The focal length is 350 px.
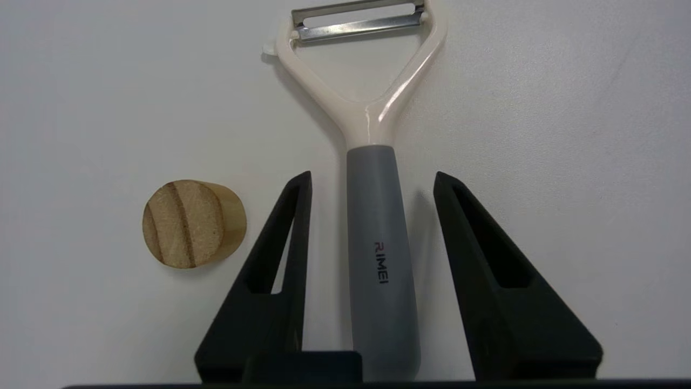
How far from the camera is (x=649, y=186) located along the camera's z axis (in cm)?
13.3

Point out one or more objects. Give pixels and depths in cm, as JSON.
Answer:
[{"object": "tan cylinder", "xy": [193, 224], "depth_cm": 12.7}]

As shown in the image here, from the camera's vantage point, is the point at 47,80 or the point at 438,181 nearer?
the point at 438,181

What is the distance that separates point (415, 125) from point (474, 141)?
0.024 meters

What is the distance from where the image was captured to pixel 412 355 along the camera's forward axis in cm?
11.9

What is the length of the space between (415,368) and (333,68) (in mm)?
120

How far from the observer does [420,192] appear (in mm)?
141

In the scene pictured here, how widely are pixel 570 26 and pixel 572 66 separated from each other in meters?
0.016

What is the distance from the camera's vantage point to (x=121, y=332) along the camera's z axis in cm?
15.2

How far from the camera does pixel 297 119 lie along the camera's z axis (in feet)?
0.482

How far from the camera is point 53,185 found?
0.516 ft

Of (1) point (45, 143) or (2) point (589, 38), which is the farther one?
(1) point (45, 143)

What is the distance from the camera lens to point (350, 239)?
0.124 metres

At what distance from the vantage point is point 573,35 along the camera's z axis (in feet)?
0.449

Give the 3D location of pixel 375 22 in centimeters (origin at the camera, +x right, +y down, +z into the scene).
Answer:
(1.0, -7.3, 14.3)

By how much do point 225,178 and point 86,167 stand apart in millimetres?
66

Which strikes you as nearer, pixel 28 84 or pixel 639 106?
pixel 639 106

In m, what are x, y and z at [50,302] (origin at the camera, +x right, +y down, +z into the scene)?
(-0.136, 0.046, 0.156)
